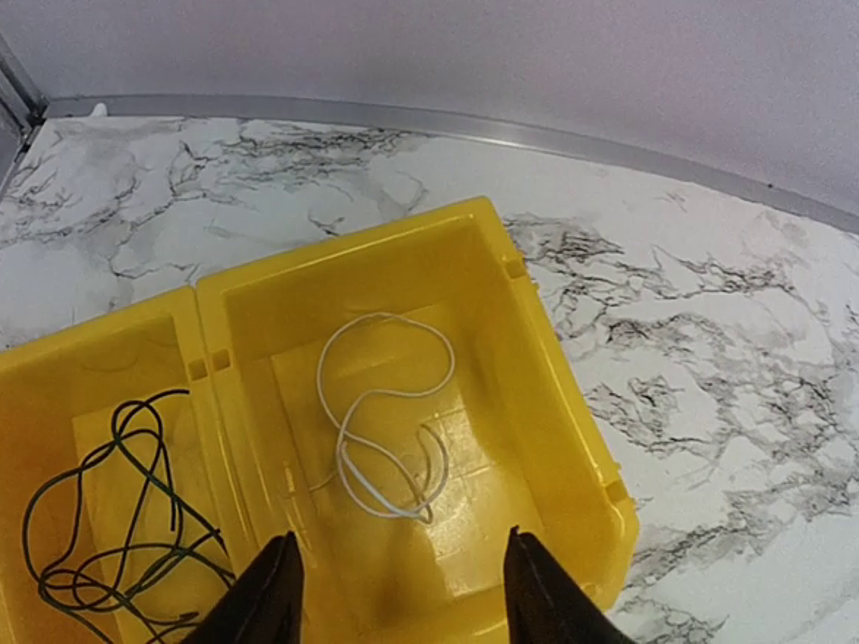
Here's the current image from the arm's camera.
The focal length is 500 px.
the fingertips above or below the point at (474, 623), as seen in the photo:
Above.
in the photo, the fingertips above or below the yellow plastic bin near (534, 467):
Below.
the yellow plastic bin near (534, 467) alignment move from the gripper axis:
Right: 58 millimeters / down: 64 millimeters.
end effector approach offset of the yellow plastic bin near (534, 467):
93 millimeters.
